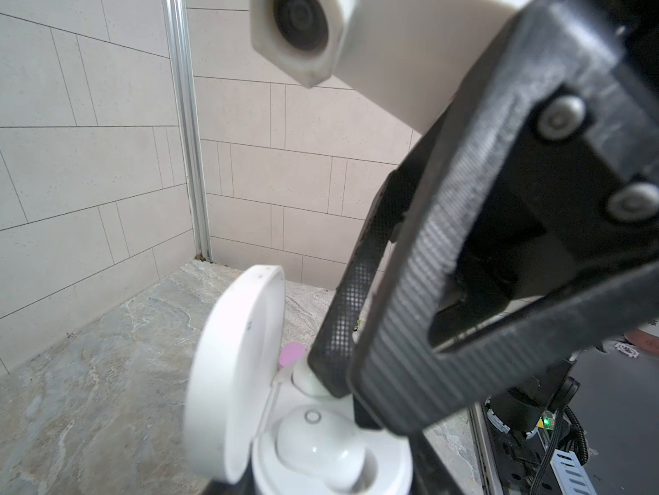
Q1. Give the depth of the spot at pixel column 536, row 461 relative to the camera.
A1. 36.1 cm.

Q2. Between the spot at pixel column 316, row 414 and the spot at pixel column 626, row 407, which is further from where the shot was taken?
A2. The spot at pixel column 626, row 407.

Q3. Which object, the spot at pixel column 573, row 437 or the spot at pixel column 259, row 97, has more distance to the camera?
A3. The spot at pixel column 259, row 97.

